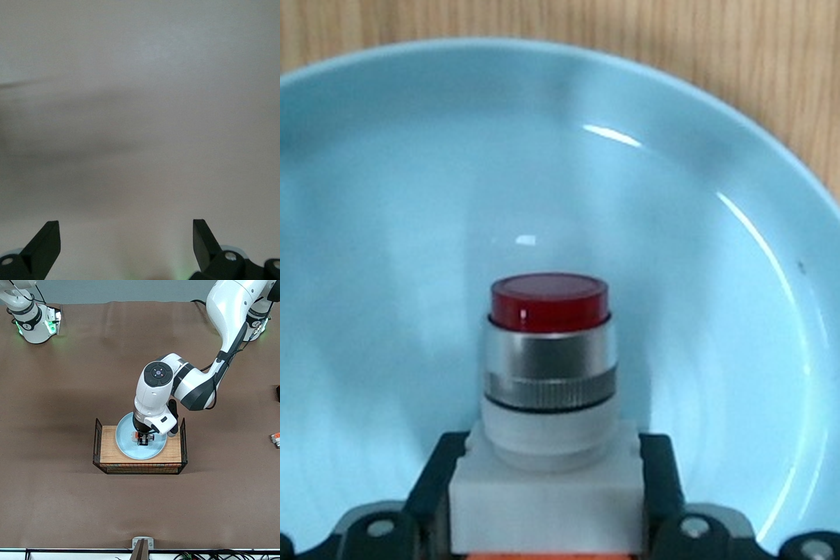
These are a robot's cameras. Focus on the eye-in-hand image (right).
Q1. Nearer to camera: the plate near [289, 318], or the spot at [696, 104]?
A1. spot at [696, 104]

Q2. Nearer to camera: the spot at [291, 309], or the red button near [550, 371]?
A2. red button near [550, 371]

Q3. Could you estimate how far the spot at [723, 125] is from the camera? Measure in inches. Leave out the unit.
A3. 5.2

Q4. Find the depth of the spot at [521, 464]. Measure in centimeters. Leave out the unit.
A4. 13.6

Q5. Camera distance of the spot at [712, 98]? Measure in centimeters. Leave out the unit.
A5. 12.7

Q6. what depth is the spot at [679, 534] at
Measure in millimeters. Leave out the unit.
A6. 118

